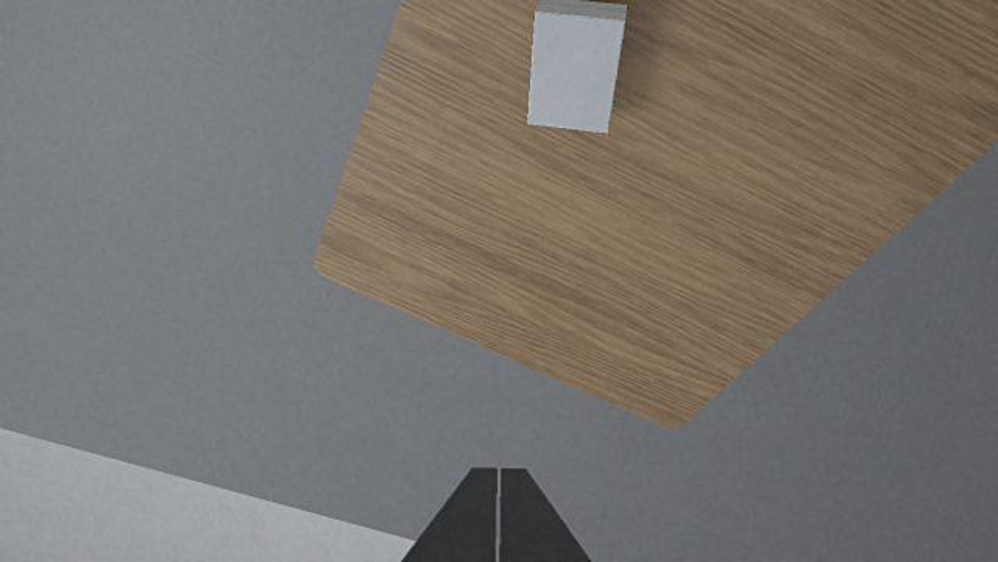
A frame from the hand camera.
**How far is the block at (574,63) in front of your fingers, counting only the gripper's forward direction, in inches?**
approx. 8.0in

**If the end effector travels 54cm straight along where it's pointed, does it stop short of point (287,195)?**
no

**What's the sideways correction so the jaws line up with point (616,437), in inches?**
right by 3.2in

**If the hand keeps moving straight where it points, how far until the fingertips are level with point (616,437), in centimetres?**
approx. 28.6cm

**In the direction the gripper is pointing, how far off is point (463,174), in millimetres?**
approx. 251mm

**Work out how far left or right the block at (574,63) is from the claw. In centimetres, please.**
right by 3.1cm

